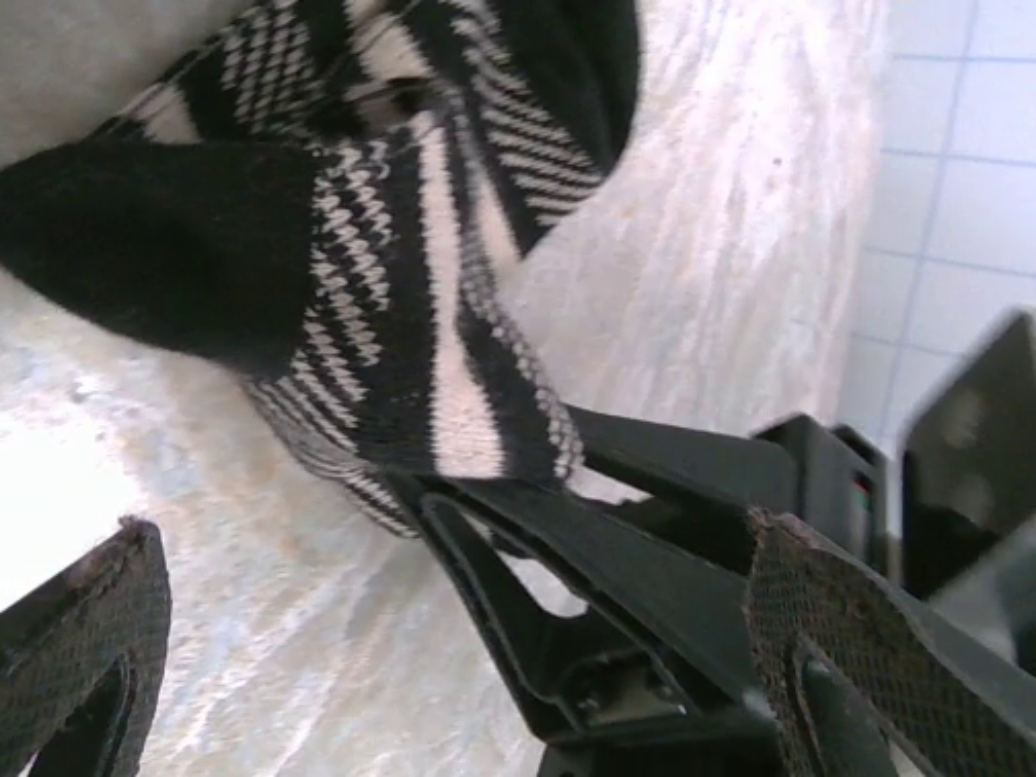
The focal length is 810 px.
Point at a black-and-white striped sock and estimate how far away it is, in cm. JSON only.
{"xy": [412, 181], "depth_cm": 10.1}
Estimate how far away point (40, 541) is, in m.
0.130
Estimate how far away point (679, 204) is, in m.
0.289
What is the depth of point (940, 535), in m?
0.134
